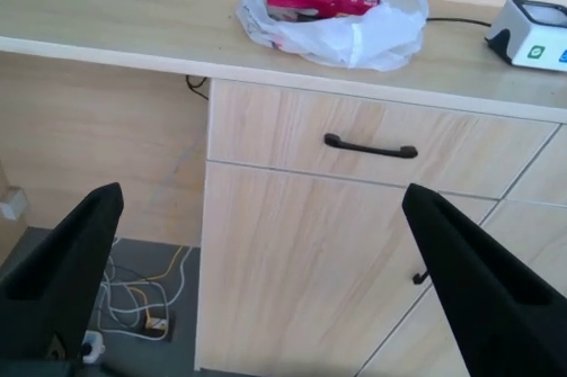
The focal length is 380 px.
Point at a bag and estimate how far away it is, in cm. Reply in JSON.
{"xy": [370, 41], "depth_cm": 42.5}
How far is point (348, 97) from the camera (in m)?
0.479
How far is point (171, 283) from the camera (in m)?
1.313
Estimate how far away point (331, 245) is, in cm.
67.3
